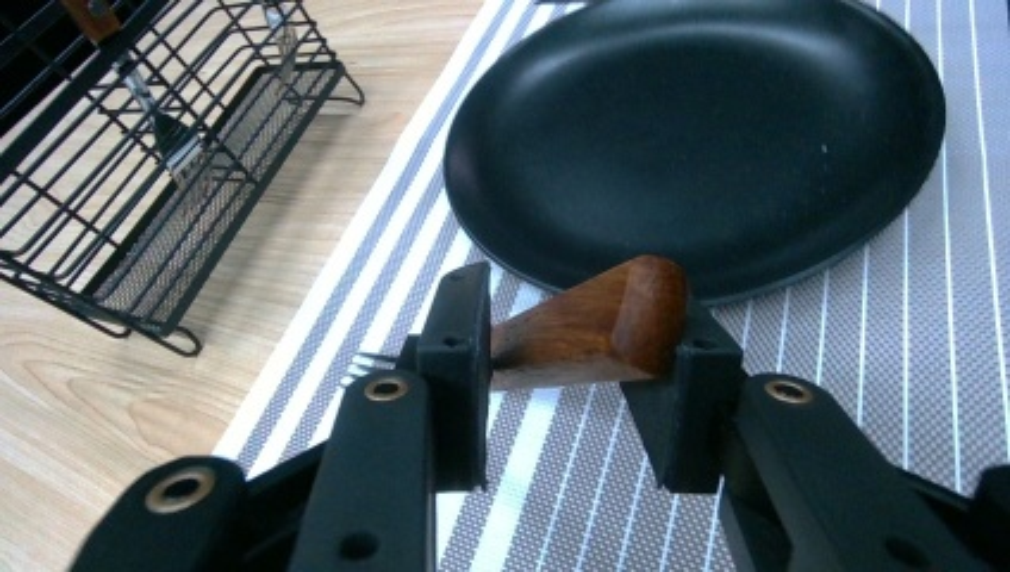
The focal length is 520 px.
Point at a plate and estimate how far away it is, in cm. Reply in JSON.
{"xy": [691, 132], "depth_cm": 25.1}
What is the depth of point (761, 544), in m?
0.066
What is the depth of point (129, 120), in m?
0.465
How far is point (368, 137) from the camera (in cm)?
34.3
